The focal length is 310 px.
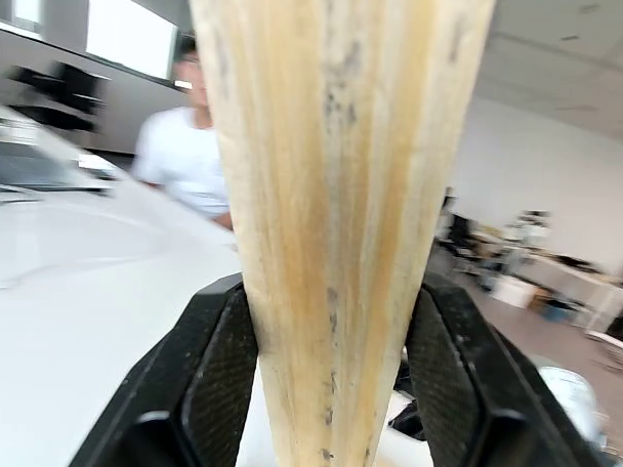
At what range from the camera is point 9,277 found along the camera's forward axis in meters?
0.47

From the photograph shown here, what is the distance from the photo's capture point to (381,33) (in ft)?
0.16

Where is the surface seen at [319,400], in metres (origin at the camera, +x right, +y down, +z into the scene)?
(0.002, 0.047, 0.084)

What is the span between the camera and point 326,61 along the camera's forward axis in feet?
0.16

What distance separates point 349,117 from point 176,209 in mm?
967

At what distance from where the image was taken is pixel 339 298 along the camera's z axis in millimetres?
68

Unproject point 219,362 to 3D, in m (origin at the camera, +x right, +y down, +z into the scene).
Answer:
(-0.018, 0.026, 0.061)

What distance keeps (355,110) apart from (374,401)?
0.256 ft

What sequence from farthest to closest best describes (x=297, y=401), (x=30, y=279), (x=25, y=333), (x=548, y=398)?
(x=30, y=279), (x=25, y=333), (x=297, y=401), (x=548, y=398)

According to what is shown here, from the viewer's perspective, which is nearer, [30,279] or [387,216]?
[387,216]

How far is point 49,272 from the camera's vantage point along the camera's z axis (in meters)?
0.51

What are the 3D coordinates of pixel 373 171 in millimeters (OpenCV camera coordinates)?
(11, -11, 57)

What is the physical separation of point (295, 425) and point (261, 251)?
6.1 centimetres

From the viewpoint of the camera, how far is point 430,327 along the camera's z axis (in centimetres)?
6.7

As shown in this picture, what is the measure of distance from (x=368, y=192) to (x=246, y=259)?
3.0 centimetres

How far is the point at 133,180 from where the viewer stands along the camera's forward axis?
3.372 ft

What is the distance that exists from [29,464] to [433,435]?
0.38m

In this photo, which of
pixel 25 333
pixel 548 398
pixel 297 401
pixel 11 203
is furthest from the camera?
pixel 11 203

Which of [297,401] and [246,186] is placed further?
[297,401]

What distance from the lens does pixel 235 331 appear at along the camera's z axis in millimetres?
70

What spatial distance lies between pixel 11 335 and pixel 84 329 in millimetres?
72

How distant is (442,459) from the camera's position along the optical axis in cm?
6.0
